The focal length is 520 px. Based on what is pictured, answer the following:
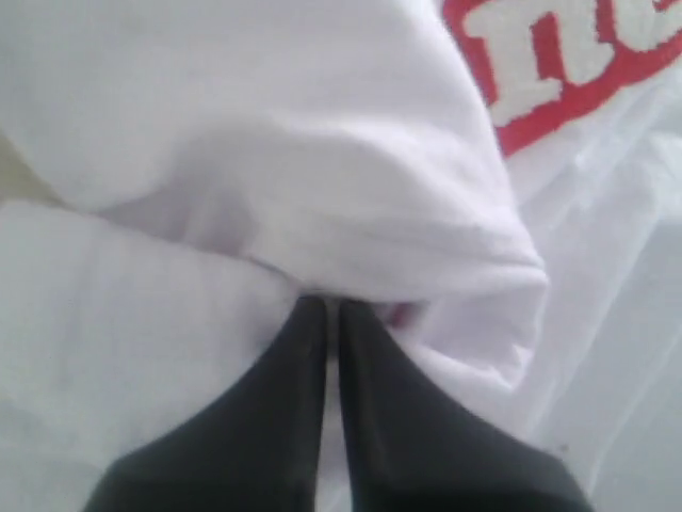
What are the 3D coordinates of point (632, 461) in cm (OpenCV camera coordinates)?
(15.7, 12.3, 28.4)

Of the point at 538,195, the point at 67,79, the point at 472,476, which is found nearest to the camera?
the point at 472,476

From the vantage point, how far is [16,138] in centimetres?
13.7

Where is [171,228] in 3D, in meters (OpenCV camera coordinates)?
(-0.047, -0.001, 0.148)

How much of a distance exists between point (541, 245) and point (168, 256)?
0.522 feet

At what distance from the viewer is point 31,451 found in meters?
0.150

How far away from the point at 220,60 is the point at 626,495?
30.4cm

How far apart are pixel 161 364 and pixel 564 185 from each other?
0.573 ft

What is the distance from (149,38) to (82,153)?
3.5 cm

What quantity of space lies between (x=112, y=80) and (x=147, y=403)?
0.284 feet

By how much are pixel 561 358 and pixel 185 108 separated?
201mm

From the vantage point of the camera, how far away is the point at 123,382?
0.145m

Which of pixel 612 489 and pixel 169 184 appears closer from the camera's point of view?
pixel 169 184

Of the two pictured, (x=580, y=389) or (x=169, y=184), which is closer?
(x=169, y=184)

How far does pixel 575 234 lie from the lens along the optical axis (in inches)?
9.38

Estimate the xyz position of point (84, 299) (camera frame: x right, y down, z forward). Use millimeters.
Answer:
(-69, 18, 143)

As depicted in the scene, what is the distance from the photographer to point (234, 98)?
0.137m

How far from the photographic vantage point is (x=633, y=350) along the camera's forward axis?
0.877ft

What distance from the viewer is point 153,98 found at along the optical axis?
0.136m

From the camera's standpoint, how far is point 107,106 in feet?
0.446

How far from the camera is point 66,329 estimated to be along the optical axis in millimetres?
143

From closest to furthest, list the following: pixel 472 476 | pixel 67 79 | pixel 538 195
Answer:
pixel 472 476 < pixel 67 79 < pixel 538 195

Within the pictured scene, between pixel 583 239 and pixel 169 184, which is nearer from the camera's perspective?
pixel 169 184
